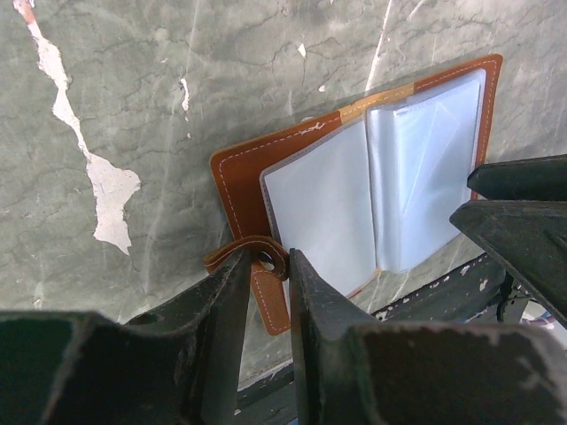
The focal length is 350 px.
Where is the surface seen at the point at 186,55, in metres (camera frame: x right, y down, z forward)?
(-0.032, -0.053, 0.114)

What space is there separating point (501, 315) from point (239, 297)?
28.2 centimetres

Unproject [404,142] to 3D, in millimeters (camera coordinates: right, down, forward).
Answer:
(55, -33, 157)

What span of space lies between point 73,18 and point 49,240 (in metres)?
0.071

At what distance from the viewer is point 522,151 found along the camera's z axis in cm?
23.4

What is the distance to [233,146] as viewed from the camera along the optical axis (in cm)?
13.4

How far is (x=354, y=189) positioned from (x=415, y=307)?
0.427ft

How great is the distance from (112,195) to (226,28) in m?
0.069

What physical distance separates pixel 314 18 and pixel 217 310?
11.1cm

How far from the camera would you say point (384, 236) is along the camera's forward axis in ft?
0.610

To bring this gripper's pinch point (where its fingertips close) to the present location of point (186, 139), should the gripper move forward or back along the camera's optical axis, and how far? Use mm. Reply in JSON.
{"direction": "back", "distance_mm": 24}

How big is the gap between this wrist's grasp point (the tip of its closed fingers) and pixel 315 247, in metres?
0.021

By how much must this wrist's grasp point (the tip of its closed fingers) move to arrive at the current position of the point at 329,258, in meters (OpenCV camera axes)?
(0.022, 0.003, 0.024)

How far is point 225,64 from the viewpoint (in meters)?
0.121

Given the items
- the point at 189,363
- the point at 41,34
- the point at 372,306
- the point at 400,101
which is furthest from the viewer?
the point at 372,306

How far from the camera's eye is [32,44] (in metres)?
0.095

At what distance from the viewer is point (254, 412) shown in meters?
0.210

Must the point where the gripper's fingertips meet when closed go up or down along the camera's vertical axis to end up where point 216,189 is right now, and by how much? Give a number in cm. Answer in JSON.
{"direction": "up", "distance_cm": 2.9}

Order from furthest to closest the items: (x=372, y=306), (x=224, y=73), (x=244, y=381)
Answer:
(x=372, y=306)
(x=244, y=381)
(x=224, y=73)

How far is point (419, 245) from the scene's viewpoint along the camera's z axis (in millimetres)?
193

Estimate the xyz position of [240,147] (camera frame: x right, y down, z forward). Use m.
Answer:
(-0.016, -0.026, 0.134)

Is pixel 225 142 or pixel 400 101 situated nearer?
pixel 225 142

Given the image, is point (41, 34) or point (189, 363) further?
point (41, 34)

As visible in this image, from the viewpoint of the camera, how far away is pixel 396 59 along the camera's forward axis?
155mm

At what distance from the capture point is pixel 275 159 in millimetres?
141

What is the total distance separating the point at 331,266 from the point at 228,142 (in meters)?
0.083

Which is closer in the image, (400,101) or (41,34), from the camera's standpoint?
(41,34)
